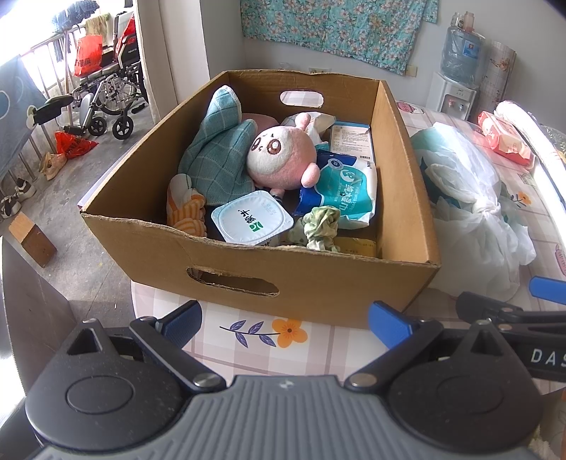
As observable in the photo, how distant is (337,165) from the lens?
1.062 ft

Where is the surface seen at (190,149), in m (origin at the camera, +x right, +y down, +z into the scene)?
(-0.125, -0.121, 0.322)

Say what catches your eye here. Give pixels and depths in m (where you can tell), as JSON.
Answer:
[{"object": "teal checked cloth", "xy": [215, 155], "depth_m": 0.321}, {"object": "tissue pack", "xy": [347, 191], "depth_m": 0.302}, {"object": "wooden block", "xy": [32, 239]}, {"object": "green crumpled cloth", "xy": [318, 226], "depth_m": 0.236}, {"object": "white tub", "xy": [253, 220], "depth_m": 0.268}, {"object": "wheelchair", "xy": [105, 92], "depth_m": 1.229}]

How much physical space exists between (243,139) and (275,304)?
8.49 inches

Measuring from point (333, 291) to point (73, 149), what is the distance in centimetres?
214.4

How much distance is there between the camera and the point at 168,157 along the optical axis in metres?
0.30

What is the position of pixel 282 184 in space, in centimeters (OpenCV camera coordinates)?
(-0.4, -6.8, 32.2)

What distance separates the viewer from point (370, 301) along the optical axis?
19.8cm

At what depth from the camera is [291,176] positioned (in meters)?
0.31

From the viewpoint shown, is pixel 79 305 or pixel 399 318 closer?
pixel 399 318

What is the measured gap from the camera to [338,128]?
1.426ft

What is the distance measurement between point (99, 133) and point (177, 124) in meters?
2.00

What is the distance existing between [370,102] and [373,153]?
4.59 inches

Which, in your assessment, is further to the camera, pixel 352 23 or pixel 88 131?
pixel 88 131

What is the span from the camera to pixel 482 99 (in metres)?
1.32

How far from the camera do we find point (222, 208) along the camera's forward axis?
26.9 cm

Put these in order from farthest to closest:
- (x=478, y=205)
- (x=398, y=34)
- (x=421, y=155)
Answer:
(x=398, y=34) → (x=421, y=155) → (x=478, y=205)

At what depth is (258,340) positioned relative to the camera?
25.8cm
